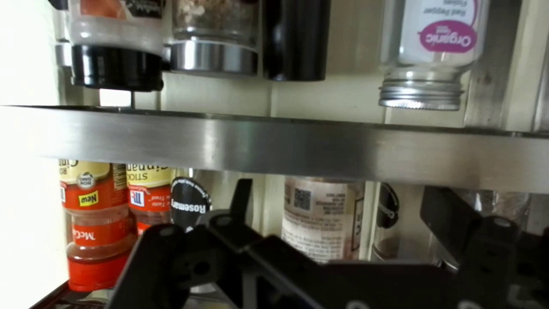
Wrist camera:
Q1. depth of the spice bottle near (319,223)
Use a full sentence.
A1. The spice bottle near (319,223) is at a depth of 15.6 cm.

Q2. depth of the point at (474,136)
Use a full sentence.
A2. The point at (474,136) is at a depth of 13.9 cm.

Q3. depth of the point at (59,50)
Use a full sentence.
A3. The point at (59,50) is at a depth of 19.0 cm.

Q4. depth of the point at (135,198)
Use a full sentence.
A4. The point at (135,198) is at a depth of 19.9 cm.

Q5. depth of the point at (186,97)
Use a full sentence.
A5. The point at (186,97) is at a depth of 23.5 cm.

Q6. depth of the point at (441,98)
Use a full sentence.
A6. The point at (441,98) is at a depth of 15.8 cm.

